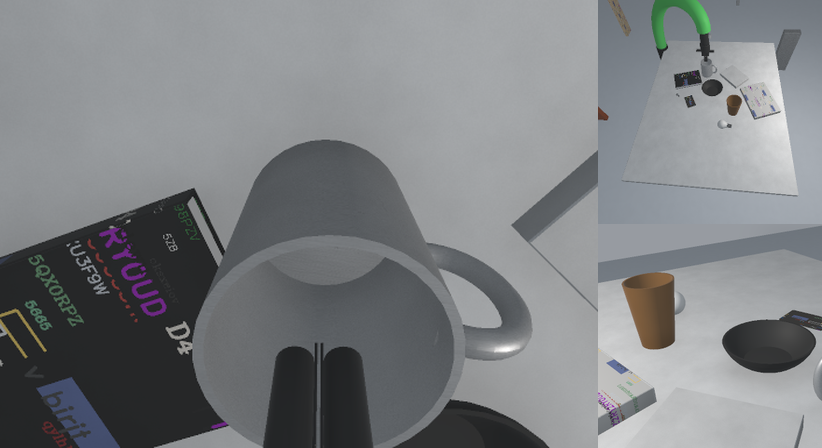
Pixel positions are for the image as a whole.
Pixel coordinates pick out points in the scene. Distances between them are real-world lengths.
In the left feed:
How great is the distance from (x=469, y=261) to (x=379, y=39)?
0.10 metres

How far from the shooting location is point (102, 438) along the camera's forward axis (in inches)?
10.50

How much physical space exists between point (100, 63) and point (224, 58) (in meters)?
0.05

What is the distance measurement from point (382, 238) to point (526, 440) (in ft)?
0.62

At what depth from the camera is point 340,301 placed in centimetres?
22.7

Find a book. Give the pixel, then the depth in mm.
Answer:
[68,345], 245 mm

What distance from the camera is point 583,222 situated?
0.21 metres

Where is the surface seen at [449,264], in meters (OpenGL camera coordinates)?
(0.063, -0.017, -0.205)

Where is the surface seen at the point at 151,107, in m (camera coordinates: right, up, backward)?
(-0.064, 0.050, -0.217)

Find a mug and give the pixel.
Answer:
(343, 296)

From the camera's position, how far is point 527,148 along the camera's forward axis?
0.22m

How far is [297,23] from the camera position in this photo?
202mm

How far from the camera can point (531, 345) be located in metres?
0.26

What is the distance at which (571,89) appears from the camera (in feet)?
0.68

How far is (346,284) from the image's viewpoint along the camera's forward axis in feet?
0.78
